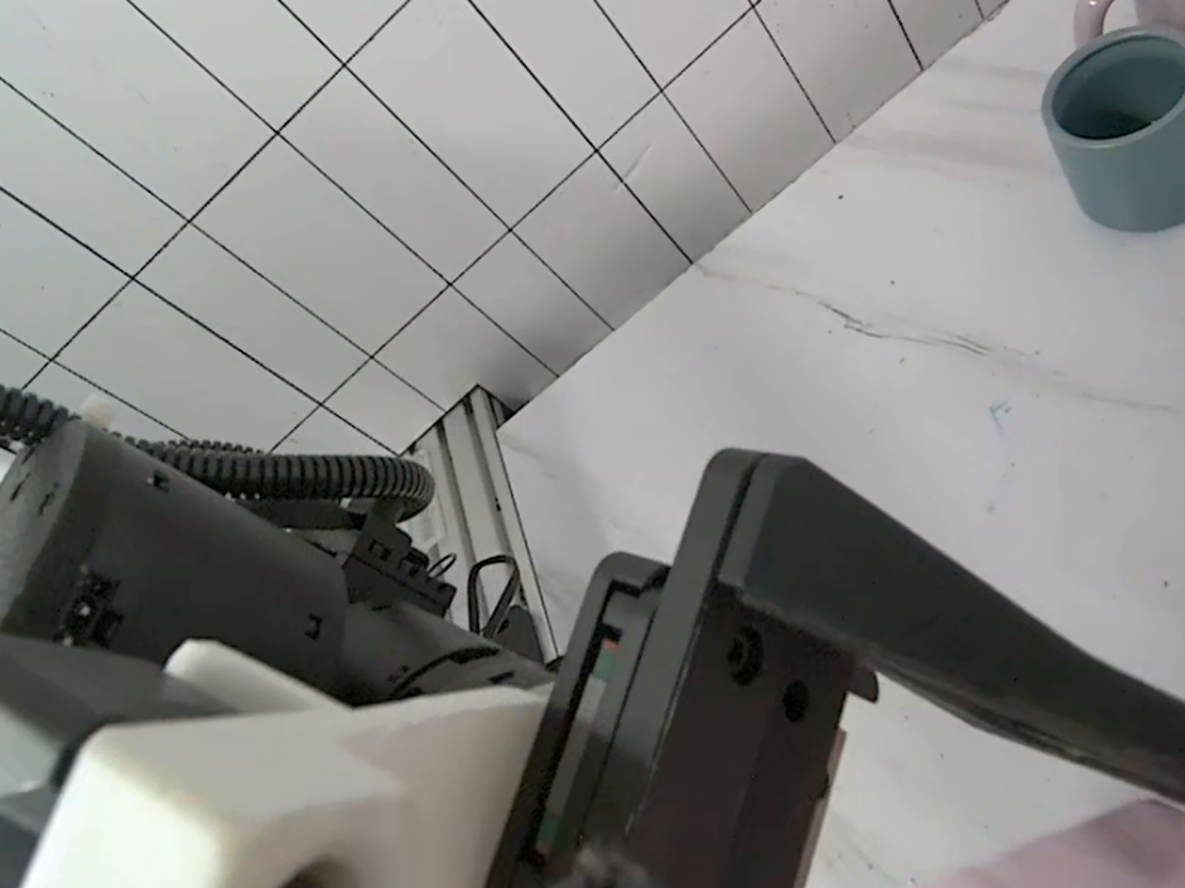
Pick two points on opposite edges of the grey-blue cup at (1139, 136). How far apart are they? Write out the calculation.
True span ≈ 9.7 cm
Endpoints: (1106, 37), (1169, 226)
Span in pixels = √((1169 − 1106)² + (226 − 37)²) = 199 px
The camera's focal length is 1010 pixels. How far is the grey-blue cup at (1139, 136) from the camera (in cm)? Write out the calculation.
Distance = focal length × true span ÷ span in pixels = 1010 × 9.7 ÷ 199 = 49.2 cm
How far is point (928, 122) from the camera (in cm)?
67.2
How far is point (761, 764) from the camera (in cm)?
15.0
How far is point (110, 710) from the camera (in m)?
0.090
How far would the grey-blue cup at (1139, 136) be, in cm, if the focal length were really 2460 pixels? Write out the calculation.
Distance = focal length × true span ÷ span in pixels = 2460 × 9.7 ÷ 199 = 119.9 cm
